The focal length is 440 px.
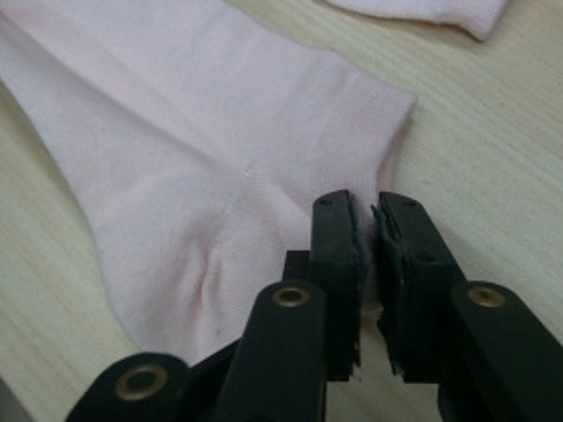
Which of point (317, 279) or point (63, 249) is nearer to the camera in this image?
point (317, 279)

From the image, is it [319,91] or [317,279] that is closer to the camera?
[317,279]

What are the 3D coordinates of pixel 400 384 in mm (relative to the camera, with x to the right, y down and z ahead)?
(29, 43, 106)

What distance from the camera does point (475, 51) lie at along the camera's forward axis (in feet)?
0.421

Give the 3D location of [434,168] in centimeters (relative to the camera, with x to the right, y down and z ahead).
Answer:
(4.4, -1.2, 12.0)

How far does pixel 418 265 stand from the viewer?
0.071 m

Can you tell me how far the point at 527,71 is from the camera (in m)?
0.123

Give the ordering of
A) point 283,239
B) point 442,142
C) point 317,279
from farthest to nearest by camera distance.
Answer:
1. point 442,142
2. point 283,239
3. point 317,279

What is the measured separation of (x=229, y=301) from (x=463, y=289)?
50mm

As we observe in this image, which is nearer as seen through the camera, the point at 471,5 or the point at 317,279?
the point at 317,279

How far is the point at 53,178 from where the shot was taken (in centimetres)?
13.4

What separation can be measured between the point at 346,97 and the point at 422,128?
2.8 cm

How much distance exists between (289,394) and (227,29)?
111 millimetres

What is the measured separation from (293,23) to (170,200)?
0.075 m

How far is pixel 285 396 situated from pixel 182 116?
0.089m

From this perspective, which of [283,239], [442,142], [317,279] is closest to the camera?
[317,279]

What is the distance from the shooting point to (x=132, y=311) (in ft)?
0.329

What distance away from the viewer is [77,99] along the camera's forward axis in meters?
0.131

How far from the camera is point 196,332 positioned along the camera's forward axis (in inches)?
3.85

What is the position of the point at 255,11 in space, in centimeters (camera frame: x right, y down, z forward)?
(-0.8, -6.7, 14.6)

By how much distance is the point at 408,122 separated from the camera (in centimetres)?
12.3

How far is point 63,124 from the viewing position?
0.127m

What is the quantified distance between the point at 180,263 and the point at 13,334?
0.199 feet
